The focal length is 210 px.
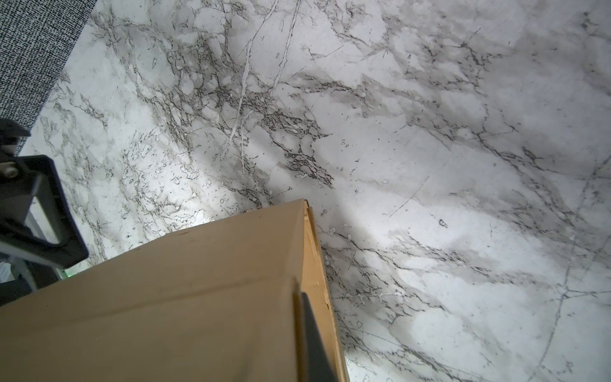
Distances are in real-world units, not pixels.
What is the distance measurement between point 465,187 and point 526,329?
122 mm

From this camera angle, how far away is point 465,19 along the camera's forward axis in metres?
0.221

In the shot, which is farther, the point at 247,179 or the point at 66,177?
the point at 66,177

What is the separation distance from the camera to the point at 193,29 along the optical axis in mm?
327

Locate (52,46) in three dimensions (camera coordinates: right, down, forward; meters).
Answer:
(-0.503, -0.265, 0.436)

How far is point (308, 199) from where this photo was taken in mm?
252

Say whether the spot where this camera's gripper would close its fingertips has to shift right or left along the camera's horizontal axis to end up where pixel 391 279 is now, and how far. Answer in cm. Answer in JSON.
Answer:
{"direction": "right", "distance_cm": 9.6}

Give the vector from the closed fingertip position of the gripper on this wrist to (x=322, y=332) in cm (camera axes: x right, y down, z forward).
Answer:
(2.4, 8.7, 11.8)

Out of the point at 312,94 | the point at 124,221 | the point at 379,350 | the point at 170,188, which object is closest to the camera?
the point at 379,350

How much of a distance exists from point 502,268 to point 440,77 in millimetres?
182

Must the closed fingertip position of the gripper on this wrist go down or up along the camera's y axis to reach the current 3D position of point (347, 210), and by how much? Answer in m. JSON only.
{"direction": "up", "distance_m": 0.025}

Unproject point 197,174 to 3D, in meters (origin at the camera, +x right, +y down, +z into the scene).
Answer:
(-0.141, -0.014, 0.301)

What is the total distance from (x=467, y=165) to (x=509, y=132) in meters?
0.045

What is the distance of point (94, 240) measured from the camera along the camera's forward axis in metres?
0.352

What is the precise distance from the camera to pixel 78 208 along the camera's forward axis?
370 millimetres

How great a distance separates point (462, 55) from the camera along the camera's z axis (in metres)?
0.219

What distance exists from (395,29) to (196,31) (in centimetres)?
28.3

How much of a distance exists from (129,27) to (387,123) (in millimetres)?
456

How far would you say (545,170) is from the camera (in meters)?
0.191

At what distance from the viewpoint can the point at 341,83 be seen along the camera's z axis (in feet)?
0.830

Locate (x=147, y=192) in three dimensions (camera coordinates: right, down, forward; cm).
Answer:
(-22.9, 1.0, 32.6)

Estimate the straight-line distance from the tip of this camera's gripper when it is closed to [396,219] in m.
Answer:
0.164

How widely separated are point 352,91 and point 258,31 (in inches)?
6.15

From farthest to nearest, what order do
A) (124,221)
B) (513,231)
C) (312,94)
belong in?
(124,221)
(312,94)
(513,231)

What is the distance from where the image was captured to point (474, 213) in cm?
20.4

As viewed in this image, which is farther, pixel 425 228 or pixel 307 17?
pixel 307 17
